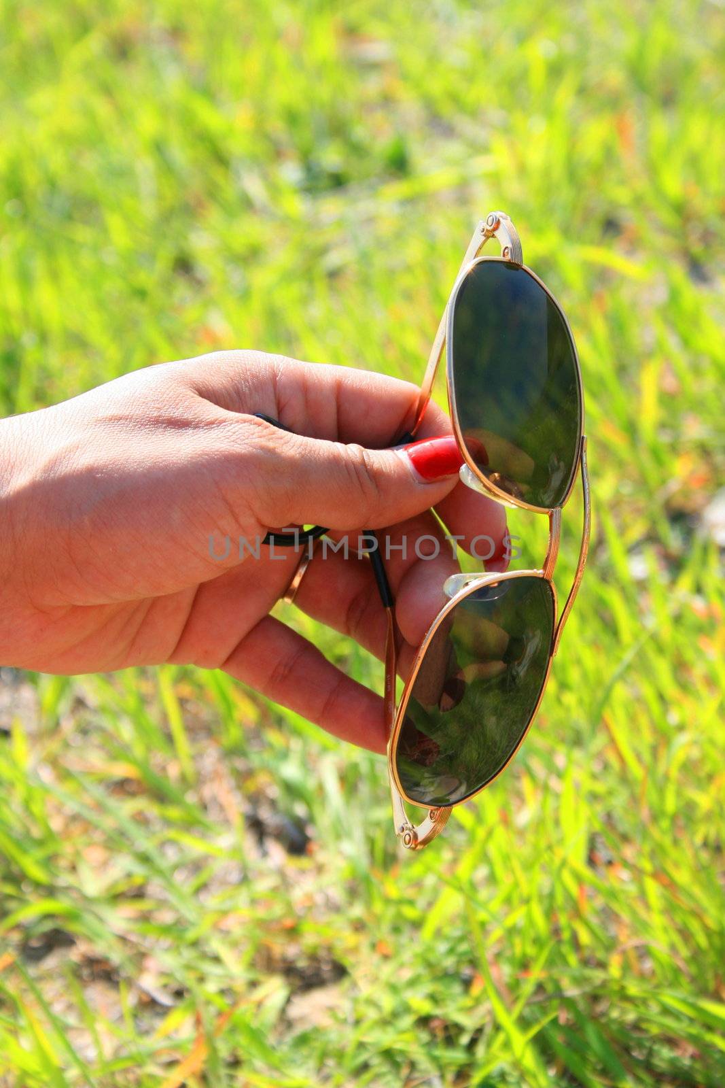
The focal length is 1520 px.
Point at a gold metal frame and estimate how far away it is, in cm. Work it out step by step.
Position in the image: (476, 581)
Edges: (433, 838), (507, 215)
Size in the image = √((507 − 433)² + (838 − 215)²) = 627 px
Physical size ≈ 13.2 cm
Depth = focal length × physical size / size in the image = 1520 × 13.2 / 627 = 32.0 cm
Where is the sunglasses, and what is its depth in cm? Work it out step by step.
Position in the image: (509, 469)
Edges: (426, 843), (513, 226)
Size in the image = √((513 − 426)² + (843 − 226)²) = 623 px
Physical size ≈ 13.1 cm
Depth = focal length × physical size / size in the image = 1520 × 13.1 / 623 = 32.0 cm
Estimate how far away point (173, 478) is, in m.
0.315
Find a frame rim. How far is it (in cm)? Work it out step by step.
Position in the image: (452, 387)
Edges: (480, 257), (533, 511)
Size in the image = √((533 − 480)² + (511 − 257)²) = 259 px
Physical size ≈ 5.3 cm
Depth = focal length × physical size / size in the image = 1520 × 5.3 / 259 = 31.1 cm
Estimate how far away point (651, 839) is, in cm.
34.7
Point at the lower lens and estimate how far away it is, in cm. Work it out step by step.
Position in the image: (476, 691)
Edges: (422, 802), (533, 576)
Size in the image = √((533 − 422)² + (802 − 576)²) = 252 px
Physical size ≈ 5.3 cm
Depth = focal length × physical size / size in the image = 1520 × 5.3 / 252 = 32.0 cm
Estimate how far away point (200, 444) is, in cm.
31.7
